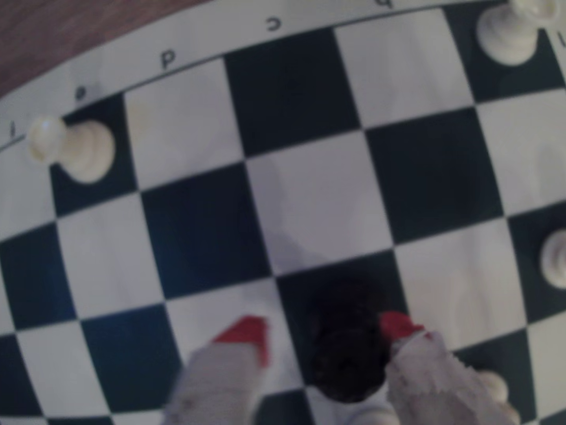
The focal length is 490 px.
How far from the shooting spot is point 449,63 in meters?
0.143

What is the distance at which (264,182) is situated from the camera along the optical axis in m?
0.148

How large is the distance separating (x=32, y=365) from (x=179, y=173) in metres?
0.101

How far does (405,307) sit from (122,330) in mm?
94

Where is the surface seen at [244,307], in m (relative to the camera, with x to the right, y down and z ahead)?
(-0.012, 0.029, 0.148)

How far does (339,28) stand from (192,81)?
0.051 metres

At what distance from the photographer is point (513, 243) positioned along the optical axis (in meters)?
0.139

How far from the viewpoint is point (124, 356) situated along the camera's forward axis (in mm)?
152

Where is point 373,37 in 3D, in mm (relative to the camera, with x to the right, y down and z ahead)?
(28, -57, 146)

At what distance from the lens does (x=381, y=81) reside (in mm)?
145

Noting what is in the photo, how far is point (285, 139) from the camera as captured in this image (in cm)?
14.8

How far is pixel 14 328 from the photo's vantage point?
159 millimetres

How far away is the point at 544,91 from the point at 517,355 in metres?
0.089

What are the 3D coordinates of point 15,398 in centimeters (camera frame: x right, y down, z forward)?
(-12.0, 7.8, 15.9)

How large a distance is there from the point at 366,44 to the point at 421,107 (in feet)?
0.089

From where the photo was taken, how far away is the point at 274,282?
0.482 ft

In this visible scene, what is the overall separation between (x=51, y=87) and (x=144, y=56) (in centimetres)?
4.3

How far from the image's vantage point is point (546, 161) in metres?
0.138
